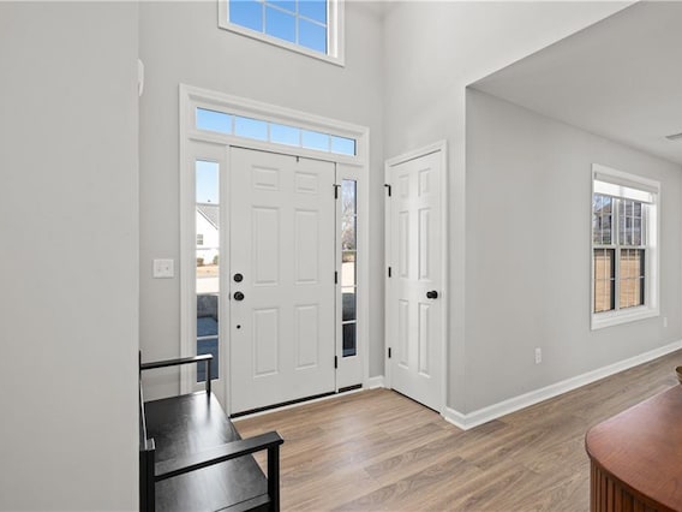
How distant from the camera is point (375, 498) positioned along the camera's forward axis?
6.18ft

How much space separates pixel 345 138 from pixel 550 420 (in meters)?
2.83

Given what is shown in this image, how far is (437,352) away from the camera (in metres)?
2.87

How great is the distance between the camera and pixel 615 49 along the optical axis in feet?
7.04

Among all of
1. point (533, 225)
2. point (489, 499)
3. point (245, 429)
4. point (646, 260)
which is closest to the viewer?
point (489, 499)

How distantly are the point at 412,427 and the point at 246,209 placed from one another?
205cm

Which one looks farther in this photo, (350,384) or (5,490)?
(350,384)

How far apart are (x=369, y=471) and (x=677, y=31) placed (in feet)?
9.74

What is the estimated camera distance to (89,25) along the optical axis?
0.71 m

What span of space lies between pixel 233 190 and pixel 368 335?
174 cm

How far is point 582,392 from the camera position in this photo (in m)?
3.30

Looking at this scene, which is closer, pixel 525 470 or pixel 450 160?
pixel 525 470

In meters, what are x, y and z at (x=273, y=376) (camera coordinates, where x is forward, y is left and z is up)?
(2.94, 0.55, -0.98)

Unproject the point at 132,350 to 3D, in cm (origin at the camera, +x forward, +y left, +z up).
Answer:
(75, 43, -19)

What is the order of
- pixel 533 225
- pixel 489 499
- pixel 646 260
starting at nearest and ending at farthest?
1. pixel 489 499
2. pixel 533 225
3. pixel 646 260

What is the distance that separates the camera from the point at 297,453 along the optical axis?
2.30 m

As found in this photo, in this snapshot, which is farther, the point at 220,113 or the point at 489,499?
the point at 220,113

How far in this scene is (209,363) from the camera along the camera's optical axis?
2.17 meters

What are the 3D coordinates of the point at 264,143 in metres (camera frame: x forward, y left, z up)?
(2.89, 0.61, 0.89)

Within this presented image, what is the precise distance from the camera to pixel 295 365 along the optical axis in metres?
3.04

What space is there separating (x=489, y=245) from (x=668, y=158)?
370 cm

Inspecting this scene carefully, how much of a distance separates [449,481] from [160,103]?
3006 millimetres

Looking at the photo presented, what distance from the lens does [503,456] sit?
89.2 inches
